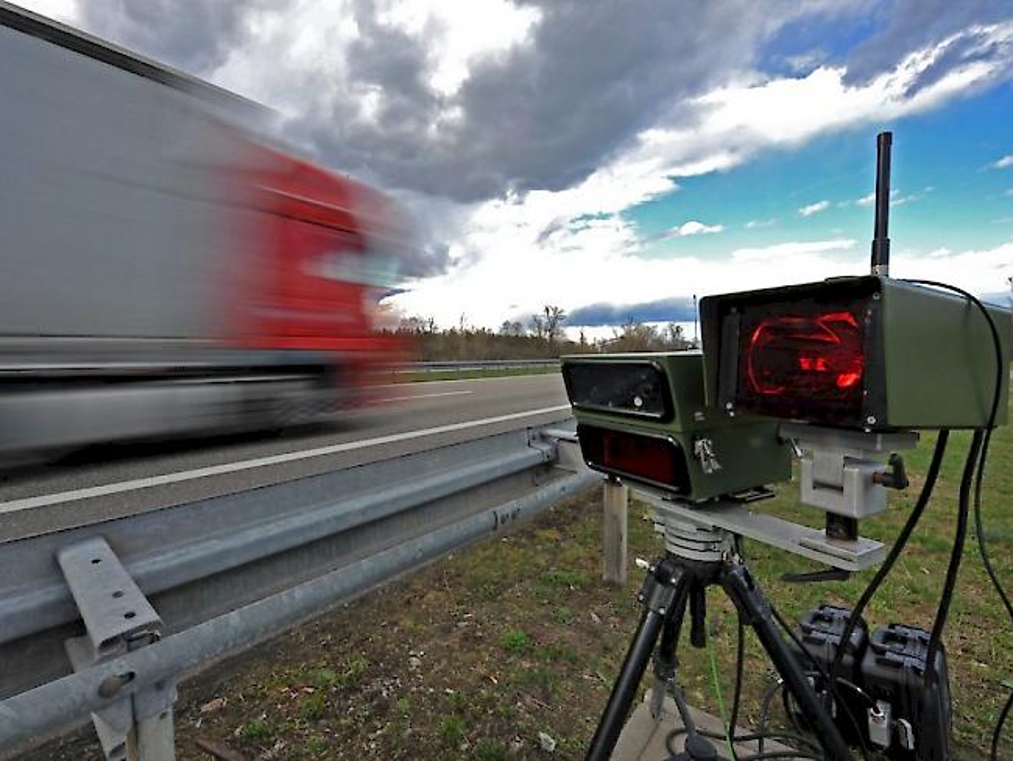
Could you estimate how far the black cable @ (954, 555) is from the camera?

It's roughly 102.7 centimeters from the lens.

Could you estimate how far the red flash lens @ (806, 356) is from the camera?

It's roughly 86.2 centimeters from the lens.

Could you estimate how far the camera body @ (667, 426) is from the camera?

It's roughly 102.4 centimeters from the lens.

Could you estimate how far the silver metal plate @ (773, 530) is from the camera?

It's roughly 104.0 centimeters from the lens.

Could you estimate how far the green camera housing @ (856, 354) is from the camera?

It's roughly 80.3 centimeters from the lens.

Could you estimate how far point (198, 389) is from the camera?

It's roughly 96.4 centimeters from the lens.

